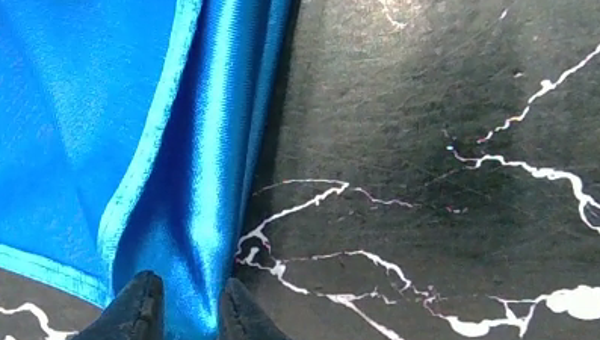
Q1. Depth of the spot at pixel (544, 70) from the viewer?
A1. Roughly 15.1 cm.

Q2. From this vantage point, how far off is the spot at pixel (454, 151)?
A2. Roughly 16.1 cm.

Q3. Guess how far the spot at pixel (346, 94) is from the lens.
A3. Roughly 16.4 cm.

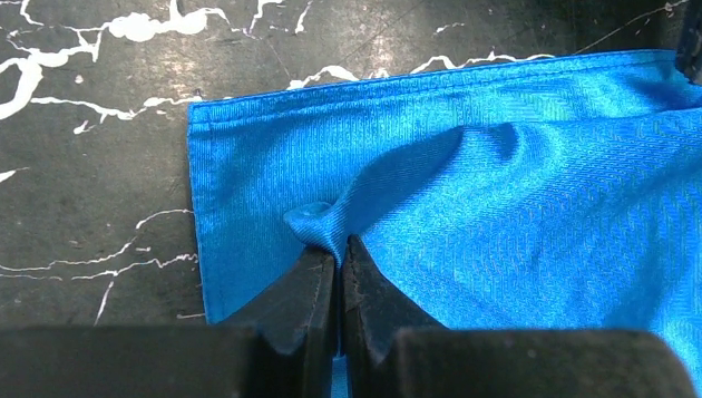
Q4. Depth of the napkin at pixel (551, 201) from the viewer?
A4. Roughly 17.8 cm.

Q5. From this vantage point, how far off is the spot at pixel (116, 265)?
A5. Roughly 15.2 cm.

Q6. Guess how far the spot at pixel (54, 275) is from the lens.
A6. Roughly 14.8 cm.

